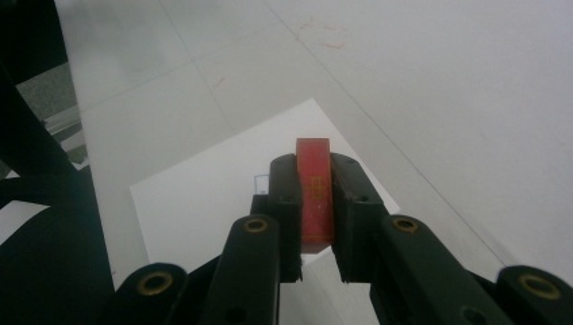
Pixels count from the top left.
The spot at (434, 220) is it farther from camera than the red block at (314, 190)? Return a boolean.

true

Depth-wise, which is further back, the spot at (37, 84) or the spot at (69, 272)?

the spot at (37, 84)

Tell me how far into the scene the spot at (537, 87) sits, measured from the camera. Report lengths in cm.

21.0 centimeters

how far away is the spot at (433, 87) from the camera in this shot
Report lengths in cm.

22.0 centimeters

The spot at (334, 146) is how far from the red block at (314, 190) in cm?

11.3 centimeters

Camera distance of the spot at (334, 146) in cm?

20.3 centimeters

distance from the spot at (37, 84) to the spot at (69, 272) in cm?

143.4 centimeters

What depth would a depth sensor at the camera report for the spot at (138, 126) in cm?

23.3 centimeters

